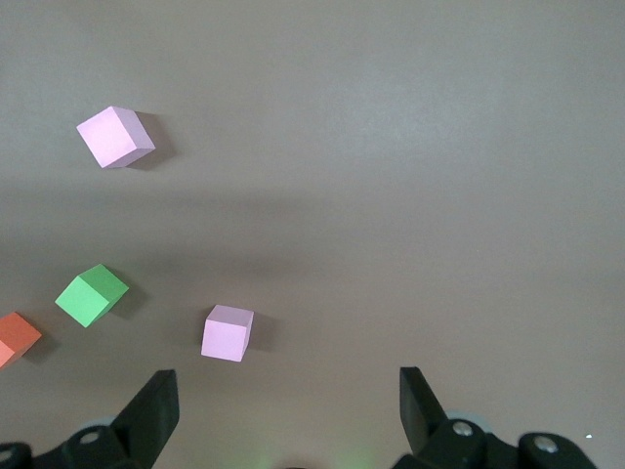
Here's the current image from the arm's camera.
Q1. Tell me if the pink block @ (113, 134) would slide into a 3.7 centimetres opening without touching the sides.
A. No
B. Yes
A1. A.

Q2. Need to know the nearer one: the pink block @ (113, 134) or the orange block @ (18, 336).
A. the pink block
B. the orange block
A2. A.

